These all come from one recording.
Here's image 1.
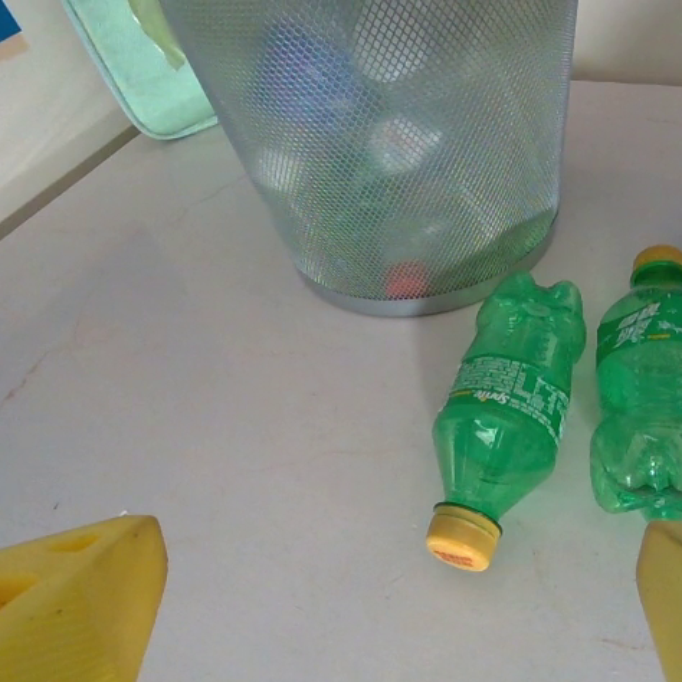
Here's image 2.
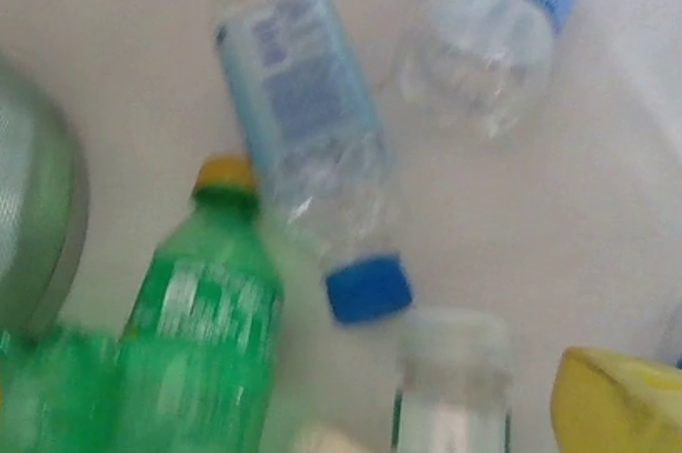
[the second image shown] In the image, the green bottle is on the left.
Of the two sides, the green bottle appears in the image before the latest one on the right.
